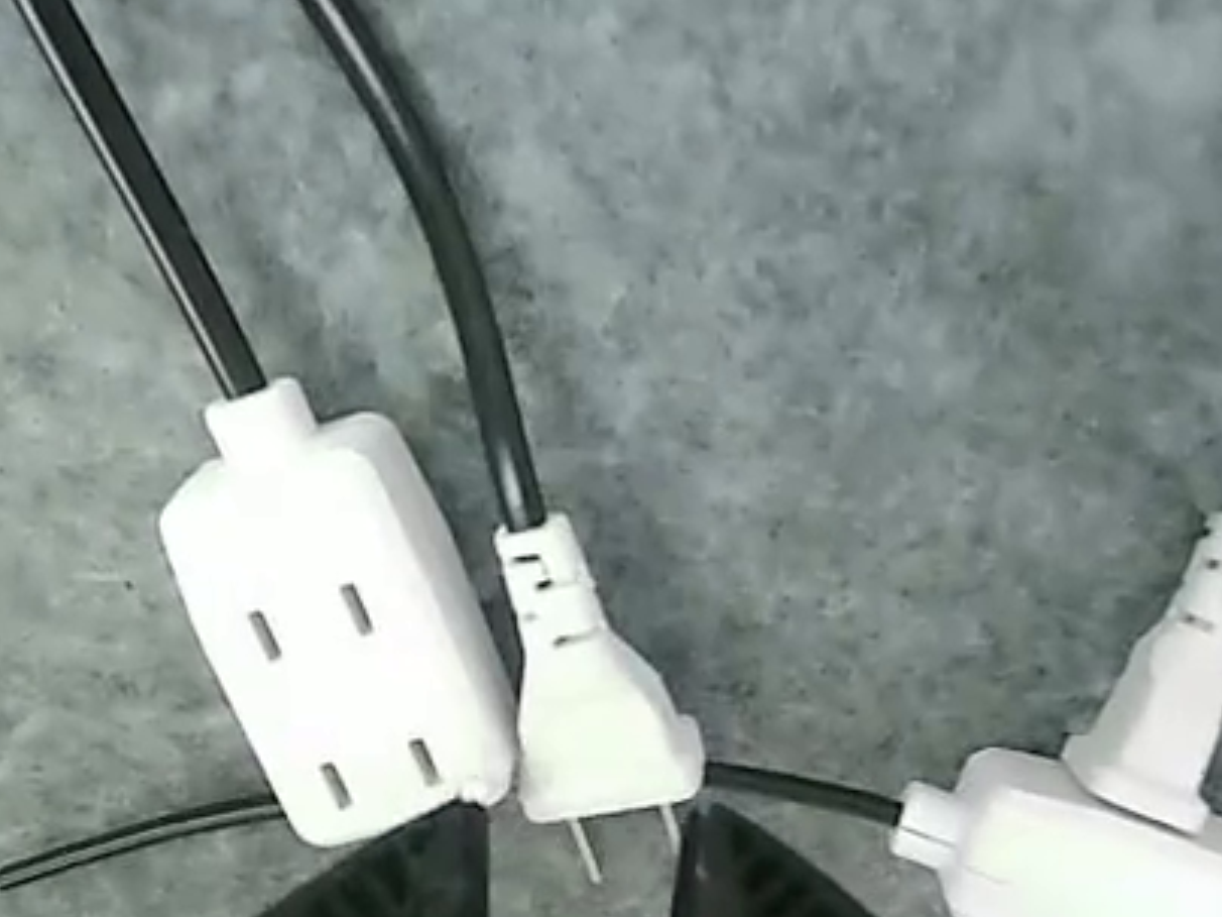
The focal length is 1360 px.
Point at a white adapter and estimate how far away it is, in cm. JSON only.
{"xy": [310, 546], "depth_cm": 16.1}
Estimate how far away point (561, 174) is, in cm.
16.5
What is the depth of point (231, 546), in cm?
16.2
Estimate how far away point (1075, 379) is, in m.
0.17
